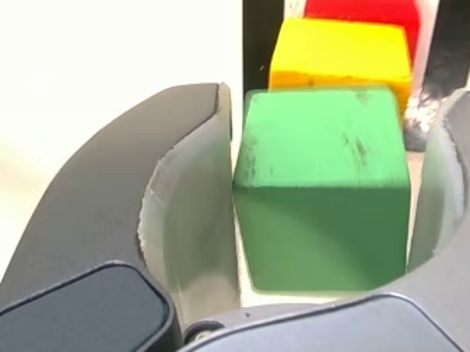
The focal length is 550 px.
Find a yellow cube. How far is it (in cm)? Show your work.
Pixel: (319, 52)
Opposite edges: (278, 44), (410, 74)
Size in the image = √((410 - 278)² + (74 - 44)²) = 135 px
Physical size ≈ 4.1 cm
Depth = focal length × physical size / size in the image = 550 × 4.1 / 135 = 16.7 cm
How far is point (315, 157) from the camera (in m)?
0.122
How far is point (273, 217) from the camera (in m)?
0.121
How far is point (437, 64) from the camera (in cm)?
23.2
